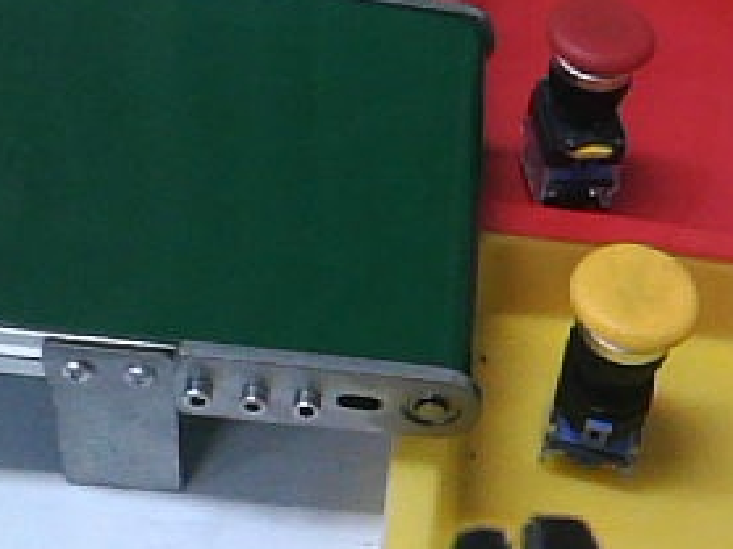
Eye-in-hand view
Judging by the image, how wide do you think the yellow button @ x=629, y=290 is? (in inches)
1.4
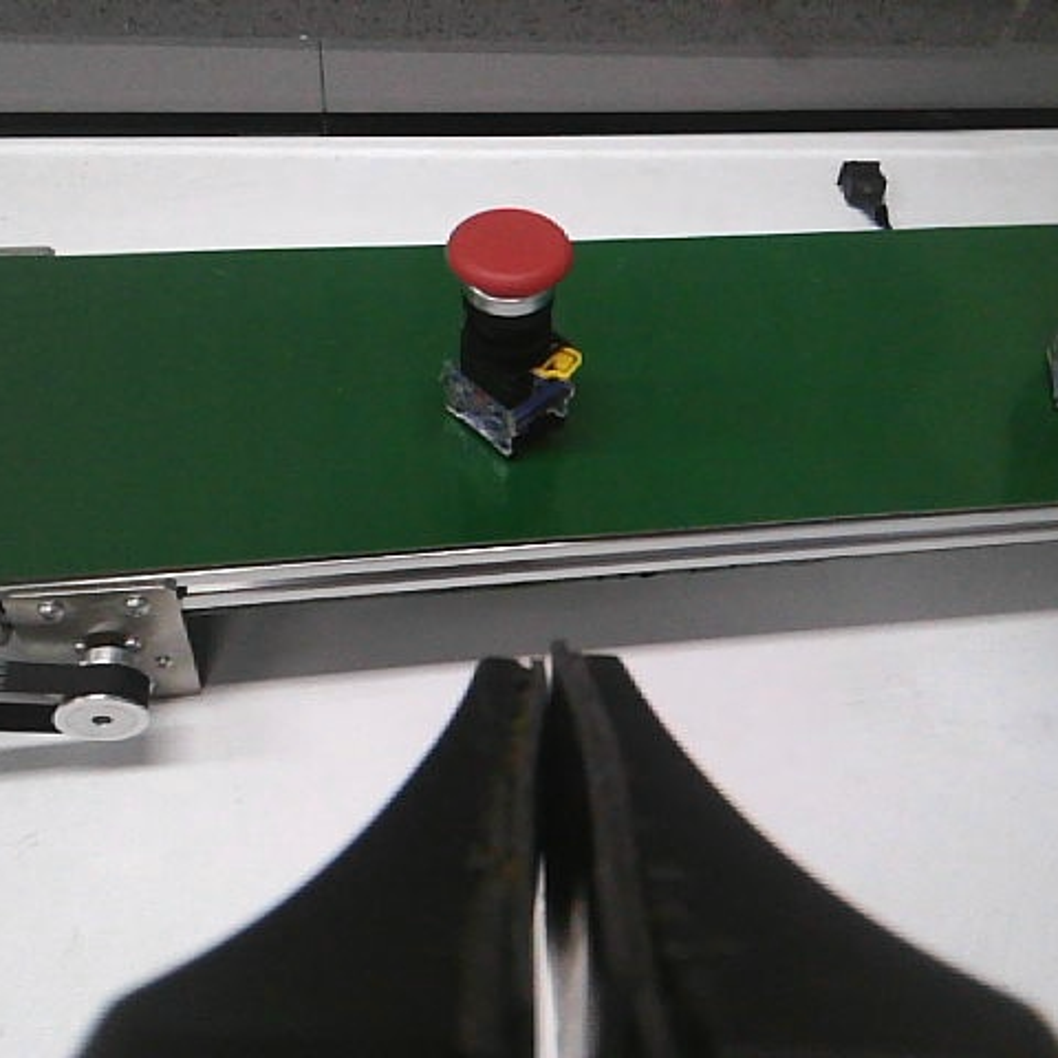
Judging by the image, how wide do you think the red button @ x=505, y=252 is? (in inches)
1.5
